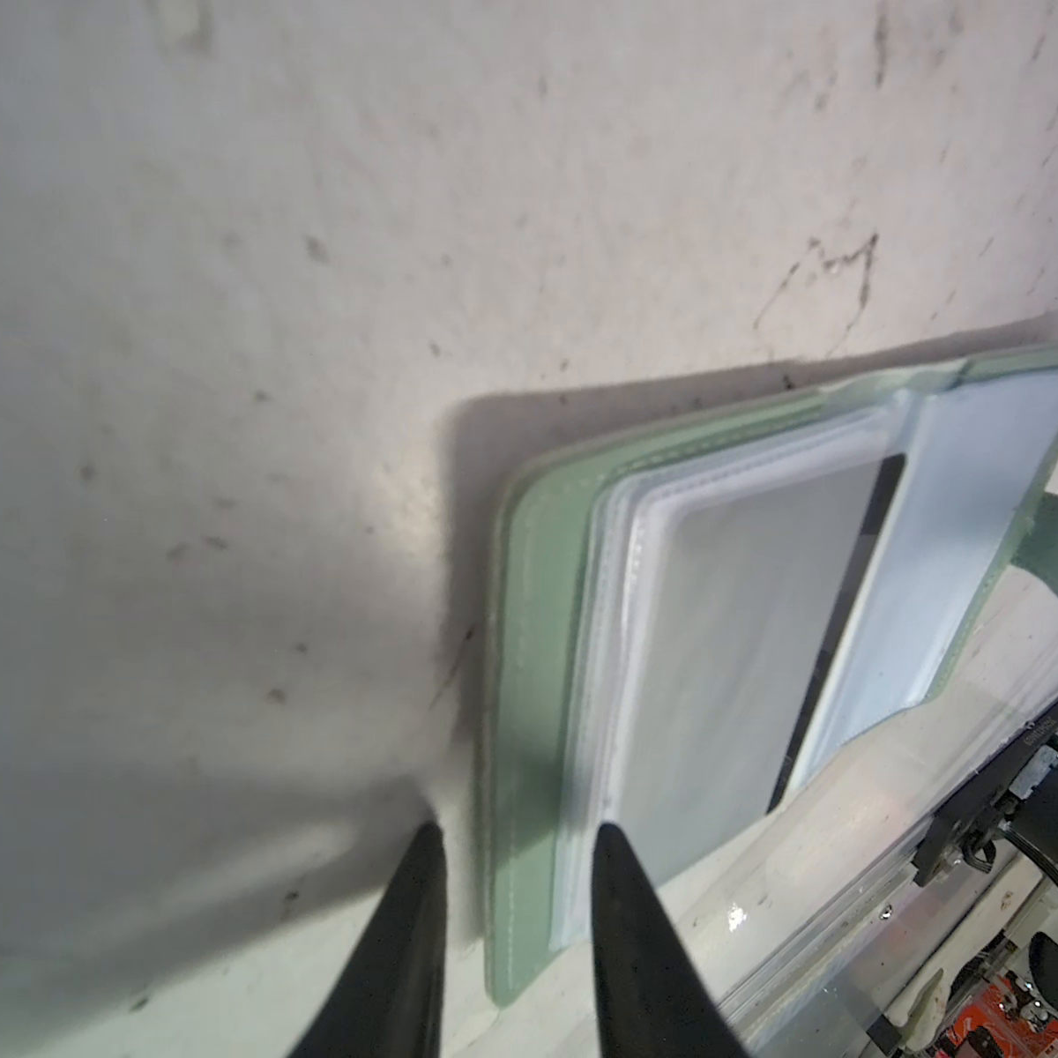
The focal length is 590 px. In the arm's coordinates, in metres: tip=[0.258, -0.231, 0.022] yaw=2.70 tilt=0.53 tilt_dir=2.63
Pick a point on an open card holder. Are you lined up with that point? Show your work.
Open card holder: pixel (746, 640)
Going straight down, the gripper lands at: (516, 833)
Gap right in the image ≈ 0.049 m
Gap up in the image ≈ 0.019 m
Image right, in the arm's axes = (cos(yaw), sin(yaw)) = (cos(2.70), sin(2.70)) = (-0.904, 0.427)
Image up, in the arm's axes = (-sin(yaw), cos(yaw)) = (-0.427, -0.904)
Move = gap right * image right + gap up * image up = 0.049 * (-0.904, 0.427) + 0.019 * (-0.427, -0.904) = (-0.052, 0.004) m
Target = tip + move = (0.258, -0.231) + (-0.052, 0.004) = (0.206, -0.227) m
Distance to move = sqrt((-0.052)^2 + 0.004^2) = 0.052 m
Lined up (within 0.02 m)? 0.052 >= 0.02, so no
